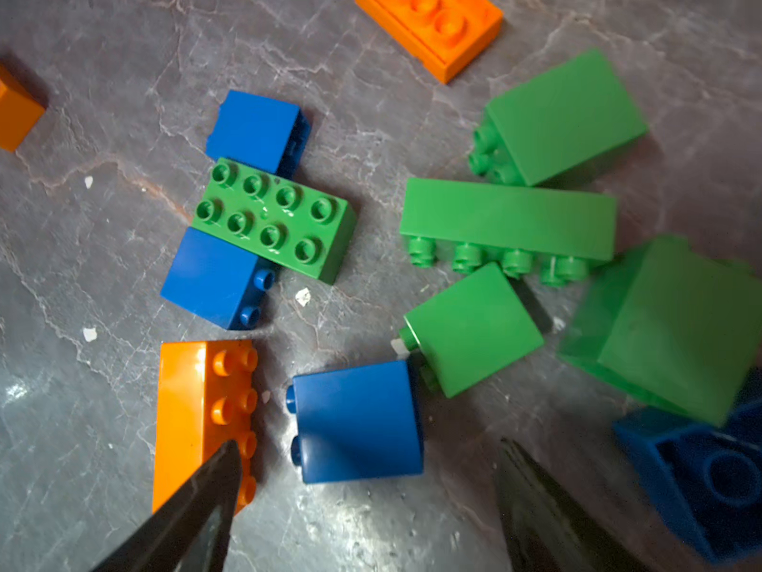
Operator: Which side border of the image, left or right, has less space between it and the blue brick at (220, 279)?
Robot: left
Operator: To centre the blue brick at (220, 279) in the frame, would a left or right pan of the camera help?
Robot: left
